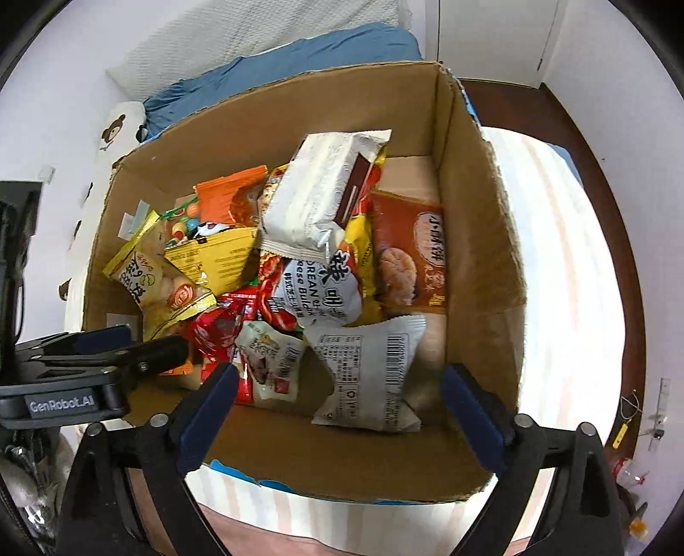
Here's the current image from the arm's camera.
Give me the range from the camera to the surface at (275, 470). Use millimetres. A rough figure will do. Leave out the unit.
121

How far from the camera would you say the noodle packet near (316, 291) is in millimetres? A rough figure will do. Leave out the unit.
204

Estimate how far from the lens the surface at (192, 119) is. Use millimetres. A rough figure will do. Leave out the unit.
174

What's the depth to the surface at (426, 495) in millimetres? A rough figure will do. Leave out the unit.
93

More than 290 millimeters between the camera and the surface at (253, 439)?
nope

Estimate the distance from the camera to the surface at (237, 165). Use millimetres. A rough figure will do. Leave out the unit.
252

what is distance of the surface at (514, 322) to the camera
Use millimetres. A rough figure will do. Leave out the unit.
104

